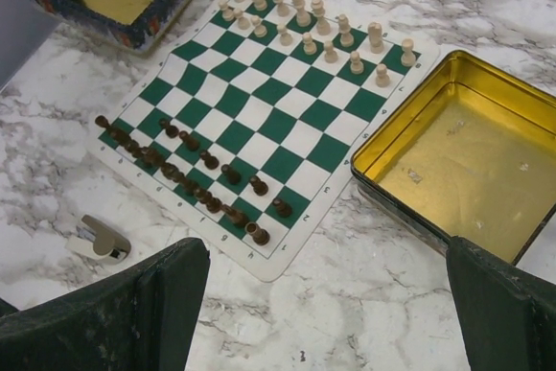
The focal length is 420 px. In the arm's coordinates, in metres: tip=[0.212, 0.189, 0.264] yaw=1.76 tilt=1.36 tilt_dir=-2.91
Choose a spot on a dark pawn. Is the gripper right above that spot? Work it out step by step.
Dark pawn: pixel (282, 206)
Where the gripper would land: (388, 344)
Gap right in the picture ≈ -0.099 m
Gap up in the picture ≈ 0.134 m
Picture right, in the arm's axes = (cos(yaw), sin(yaw)) = (cos(1.76), sin(1.76)) = (-0.188, 0.982)
Picture up, in the arm's axes = (-sin(yaw), cos(yaw)) = (-0.982, -0.188)
Move = gap right * picture right + gap up * picture up = -0.099 * (-0.188, 0.982) + 0.134 * (-0.982, -0.188) = (-0.113, -0.122) m
Target = tip + move = (0.212, 0.189) + (-0.113, -0.122) = (0.099, 0.067) m
Distance to move = sqrt((-0.113)^2 + (-0.122)^2) = 0.166 m
Lined up (within 0.02 m)? 0.166 >= 0.02, so no
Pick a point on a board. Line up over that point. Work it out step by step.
Board: pixel (279, 110)
Where the gripper would land: (388, 344)
Gap right in the picture ≈ -0.112 m
Gap up in the picture ≈ 0.265 m
Picture right, in the arm's axes = (cos(yaw), sin(yaw)) = (cos(1.76), sin(1.76)) = (-0.188, 0.982)
Picture up, in the arm's axes = (-sin(yaw), cos(yaw)) = (-0.982, -0.188)
Move = gap right * picture right + gap up * picture up = -0.112 * (-0.188, 0.982) + 0.265 * (-0.982, -0.188) = (-0.239, -0.160) m
Target = tip + move = (0.212, 0.189) + (-0.239, -0.160) = (-0.027, 0.029) m
Distance to move = sqrt((-0.239)^2 + (-0.160)^2) = 0.288 m
Lined up before the move (within 0.02 m)? 0.288 >= 0.02, so no
